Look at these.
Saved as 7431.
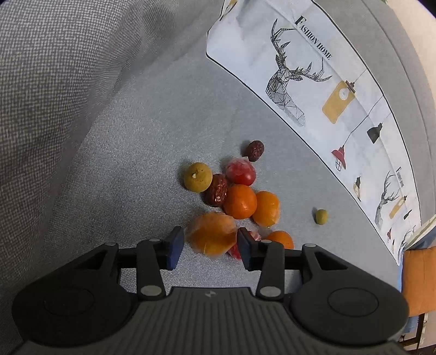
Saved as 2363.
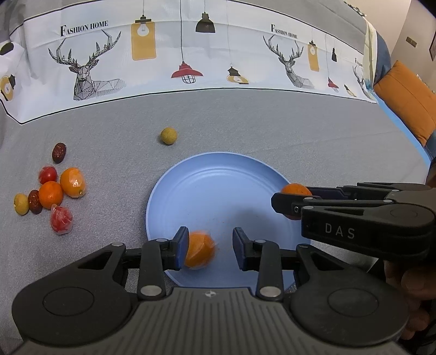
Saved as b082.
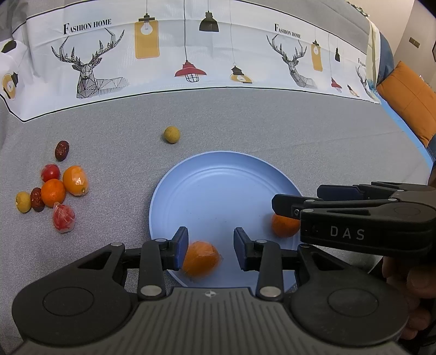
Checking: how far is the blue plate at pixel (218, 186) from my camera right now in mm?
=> The depth is 272 millimetres.
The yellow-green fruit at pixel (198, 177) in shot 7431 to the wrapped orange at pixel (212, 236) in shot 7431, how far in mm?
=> I get 56 millimetres.
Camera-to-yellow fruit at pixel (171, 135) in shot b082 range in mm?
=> I'd estimate 307 millimetres.
